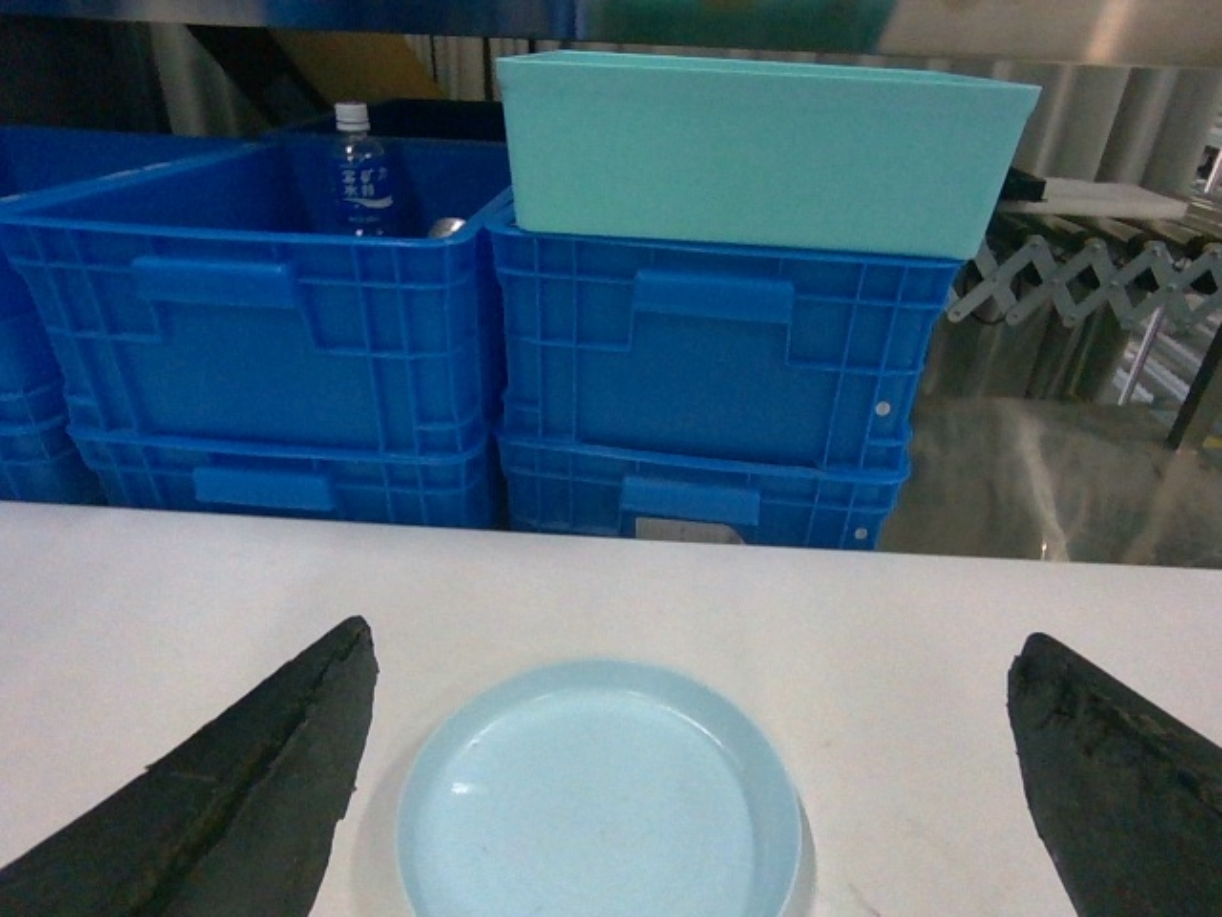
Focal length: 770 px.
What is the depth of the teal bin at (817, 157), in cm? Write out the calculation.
True size ~ 30.1 cm
Edges: (507, 137), (1006, 170)
Size in the image = sqrt((1006 - 507)**2 + (170 - 137)**2) = 500 px
Depth = focal length * true size / size in the image = 770 * 30.1 / 500 = 46.4 cm
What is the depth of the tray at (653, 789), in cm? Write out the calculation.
True size ~ 18.6 cm
Edges: (403, 789), (793, 789)
Size in the image = 793 - 403 = 390 px
Depth = focal length * true size / size in the image = 770 * 18.6 / 390 = 36.7 cm
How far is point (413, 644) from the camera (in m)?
0.46
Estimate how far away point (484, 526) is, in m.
0.62
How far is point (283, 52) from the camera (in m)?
1.23
